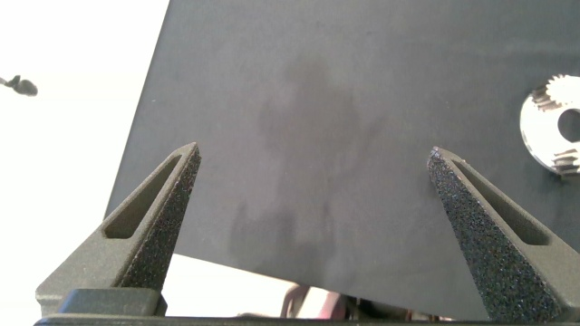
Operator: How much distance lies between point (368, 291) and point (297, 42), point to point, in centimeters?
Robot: 34.4
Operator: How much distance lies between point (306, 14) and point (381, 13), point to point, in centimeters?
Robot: 10.7
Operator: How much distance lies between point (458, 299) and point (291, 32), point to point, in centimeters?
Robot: 41.6
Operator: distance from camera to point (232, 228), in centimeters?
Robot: 37.5
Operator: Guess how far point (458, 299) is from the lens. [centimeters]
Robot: 36.8
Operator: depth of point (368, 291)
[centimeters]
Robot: 36.8
